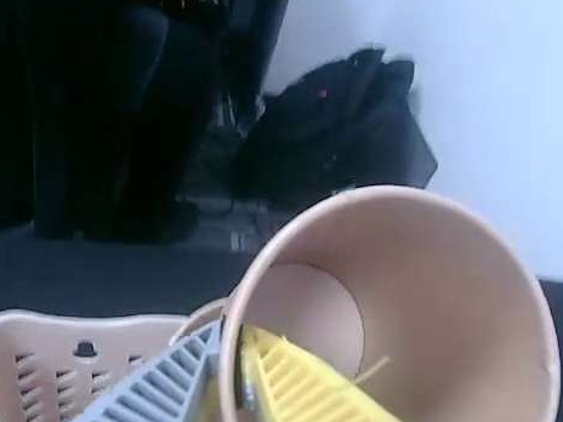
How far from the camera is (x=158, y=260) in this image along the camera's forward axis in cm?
45.6

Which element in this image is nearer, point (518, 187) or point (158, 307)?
point (158, 307)

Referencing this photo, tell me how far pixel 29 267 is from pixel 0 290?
0.03 meters

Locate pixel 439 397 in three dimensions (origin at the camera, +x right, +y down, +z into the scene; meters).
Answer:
(0.048, 0.056, 0.164)

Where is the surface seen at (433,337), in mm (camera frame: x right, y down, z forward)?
(47, 39, 170)

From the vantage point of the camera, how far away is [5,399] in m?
0.23

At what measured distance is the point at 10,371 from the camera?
235mm

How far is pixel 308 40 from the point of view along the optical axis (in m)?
1.20

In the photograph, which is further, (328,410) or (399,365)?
(399,365)

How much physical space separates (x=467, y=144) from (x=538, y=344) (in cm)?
92.1

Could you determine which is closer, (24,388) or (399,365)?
(399,365)

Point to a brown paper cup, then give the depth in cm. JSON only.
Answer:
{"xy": [419, 348], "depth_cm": 17.3}

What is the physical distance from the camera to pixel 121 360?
9.97 inches

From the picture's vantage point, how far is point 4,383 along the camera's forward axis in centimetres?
23.2

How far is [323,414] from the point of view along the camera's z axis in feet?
0.31

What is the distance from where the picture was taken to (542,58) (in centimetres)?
88.7

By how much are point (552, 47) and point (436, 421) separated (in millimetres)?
866

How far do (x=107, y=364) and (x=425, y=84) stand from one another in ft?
3.15
